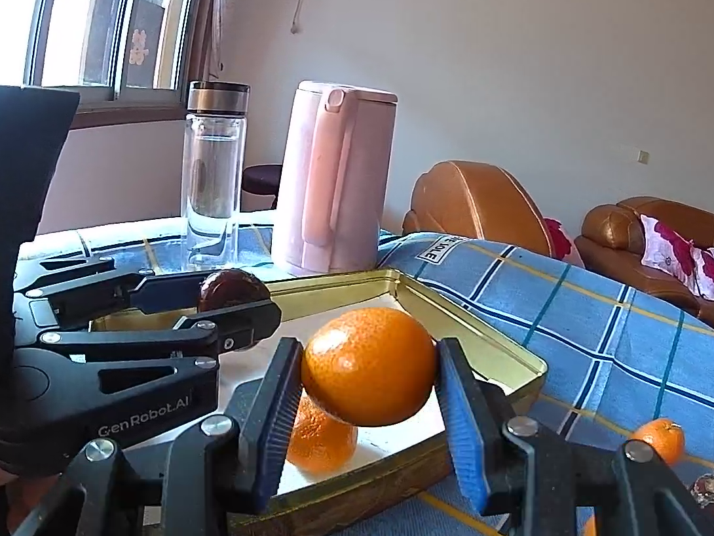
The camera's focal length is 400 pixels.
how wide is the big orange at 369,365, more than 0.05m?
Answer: No.
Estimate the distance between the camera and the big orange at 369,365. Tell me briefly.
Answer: About 0.100m.
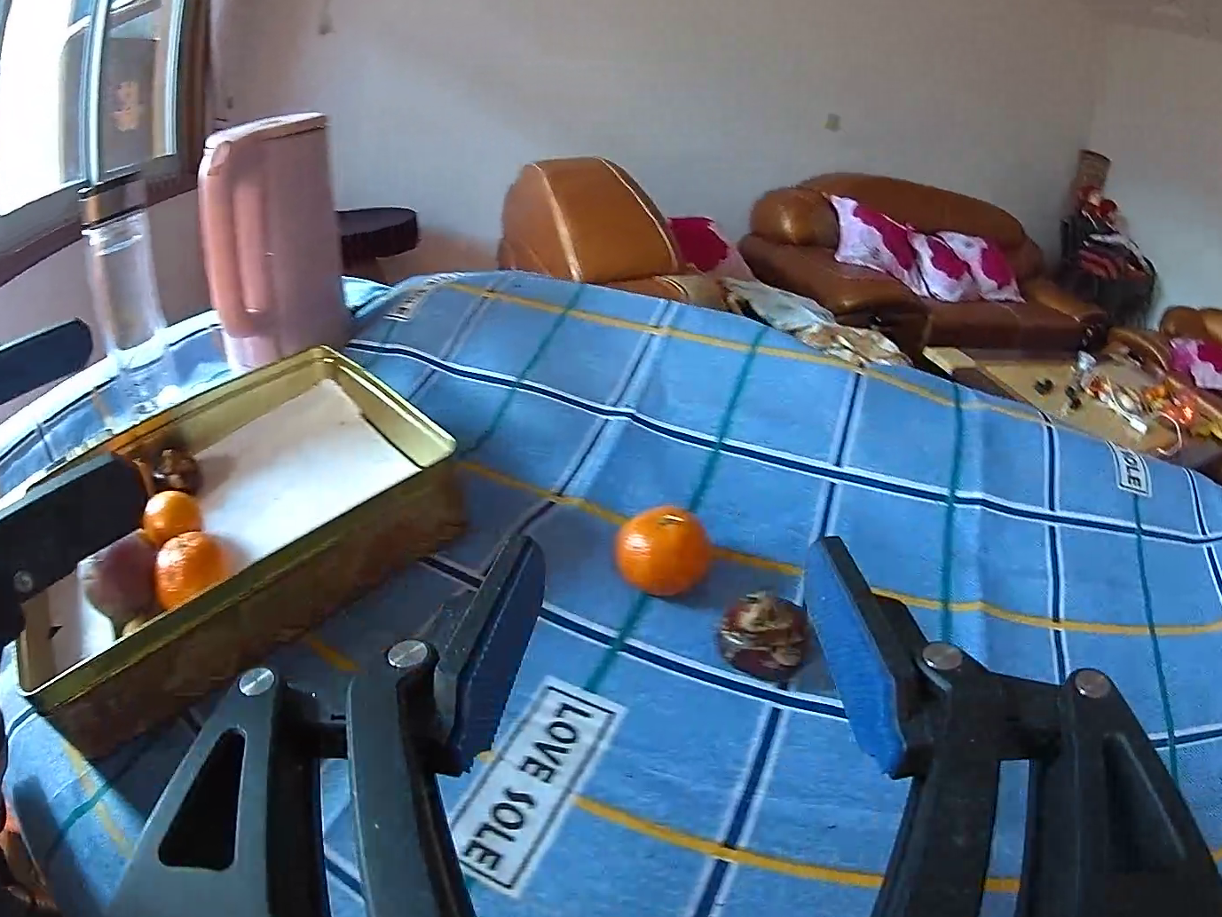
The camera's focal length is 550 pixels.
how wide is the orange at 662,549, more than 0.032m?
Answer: Yes.
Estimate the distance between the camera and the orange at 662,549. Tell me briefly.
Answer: About 0.250m.
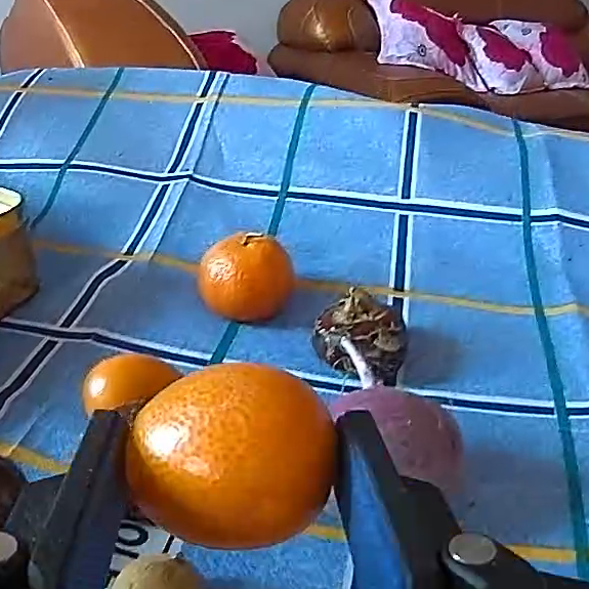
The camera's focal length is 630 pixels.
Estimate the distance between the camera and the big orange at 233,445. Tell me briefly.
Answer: About 0.102m.
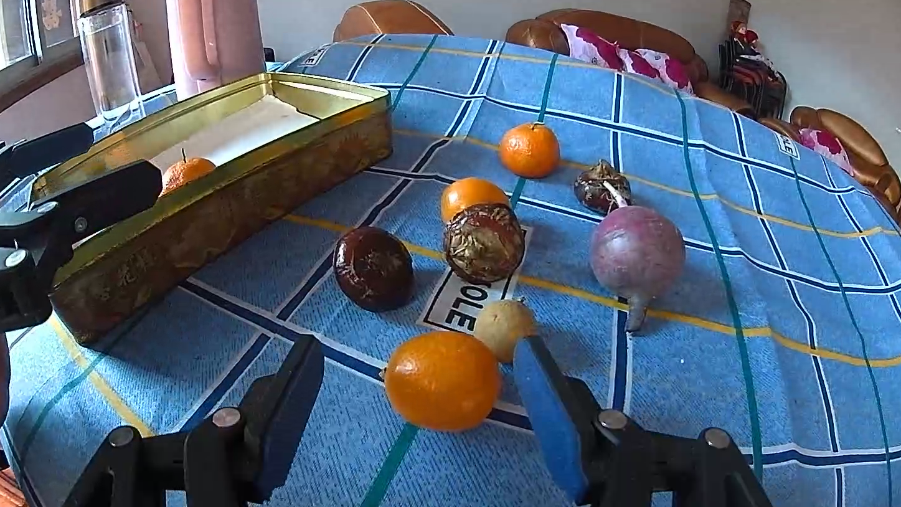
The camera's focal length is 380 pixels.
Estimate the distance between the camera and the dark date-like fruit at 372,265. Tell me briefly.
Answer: About 0.168m.
